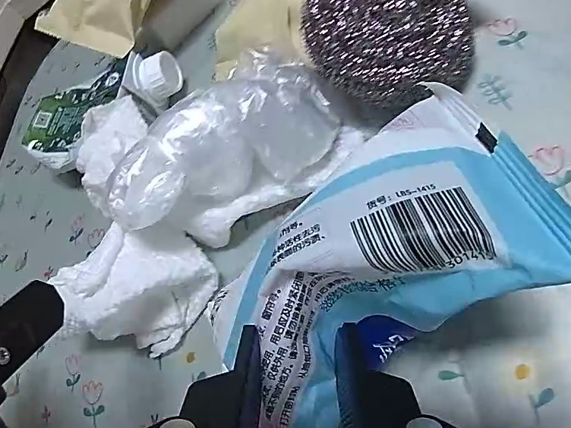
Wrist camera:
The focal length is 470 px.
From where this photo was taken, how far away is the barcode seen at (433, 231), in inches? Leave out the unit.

3.8

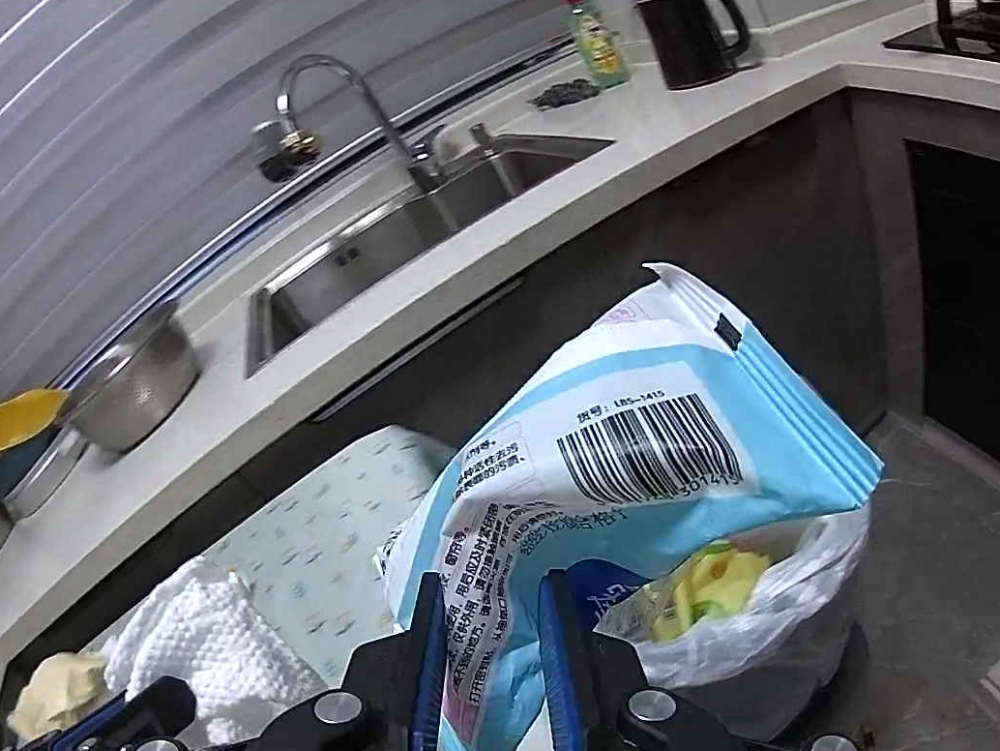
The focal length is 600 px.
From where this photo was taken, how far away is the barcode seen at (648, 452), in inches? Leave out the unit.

4.0

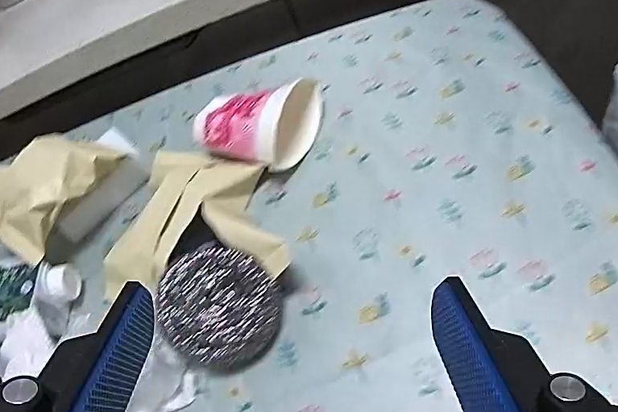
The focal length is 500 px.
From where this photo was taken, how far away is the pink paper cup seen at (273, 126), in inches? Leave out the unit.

14.1

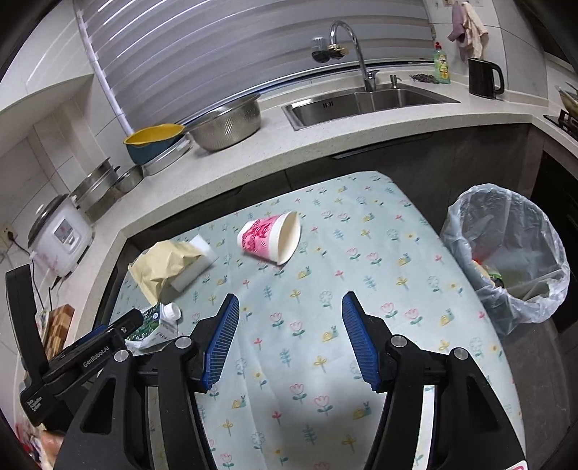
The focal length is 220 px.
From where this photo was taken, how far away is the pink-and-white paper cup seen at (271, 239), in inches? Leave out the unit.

12.4

